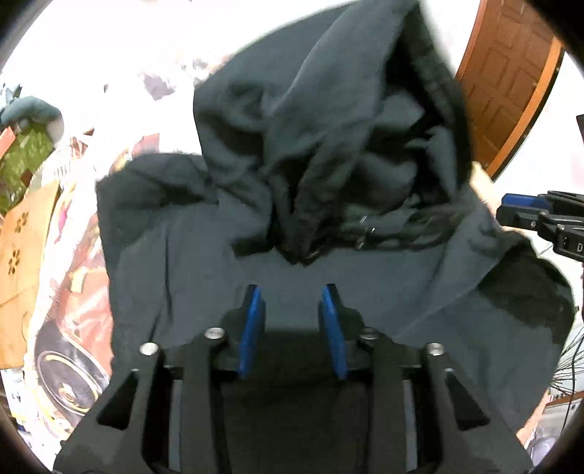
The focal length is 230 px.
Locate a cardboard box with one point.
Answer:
[26,263]

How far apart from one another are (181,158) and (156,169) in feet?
0.093

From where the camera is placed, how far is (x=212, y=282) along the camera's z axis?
0.174m

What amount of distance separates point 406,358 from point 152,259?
0.691 feet

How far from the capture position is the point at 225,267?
0.580 ft

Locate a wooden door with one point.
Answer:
(511, 73)

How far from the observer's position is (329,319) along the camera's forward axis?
95 millimetres

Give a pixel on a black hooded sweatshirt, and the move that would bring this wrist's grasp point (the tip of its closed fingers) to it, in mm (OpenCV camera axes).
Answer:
(298, 288), offset (4, 7, 38)

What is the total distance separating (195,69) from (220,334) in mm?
567

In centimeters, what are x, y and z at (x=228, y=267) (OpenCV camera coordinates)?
(-5.2, 2.7, 17.6)

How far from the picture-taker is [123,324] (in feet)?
0.488

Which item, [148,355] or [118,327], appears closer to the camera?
[148,355]

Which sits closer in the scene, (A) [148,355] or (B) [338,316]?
(A) [148,355]

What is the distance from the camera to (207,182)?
20.1 cm

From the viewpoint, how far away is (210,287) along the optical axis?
0.565 ft

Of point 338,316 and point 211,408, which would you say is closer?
point 211,408

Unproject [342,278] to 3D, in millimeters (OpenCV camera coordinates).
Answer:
(40, 35, 174)

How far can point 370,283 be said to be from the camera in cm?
17.2

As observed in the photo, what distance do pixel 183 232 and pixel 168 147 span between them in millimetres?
195

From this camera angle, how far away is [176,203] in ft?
0.677
